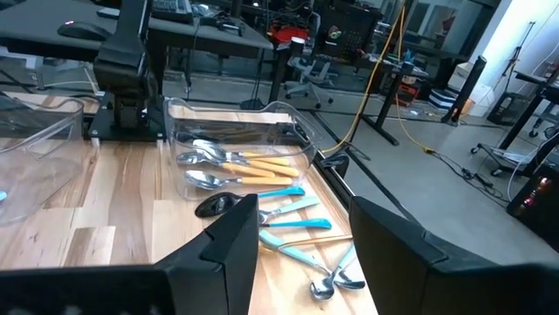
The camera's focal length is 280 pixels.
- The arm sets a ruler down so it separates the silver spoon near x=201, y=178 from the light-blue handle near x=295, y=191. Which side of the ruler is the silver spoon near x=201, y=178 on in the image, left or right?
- Left.
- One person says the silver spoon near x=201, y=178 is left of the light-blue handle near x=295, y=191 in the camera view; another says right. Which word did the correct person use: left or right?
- Left.
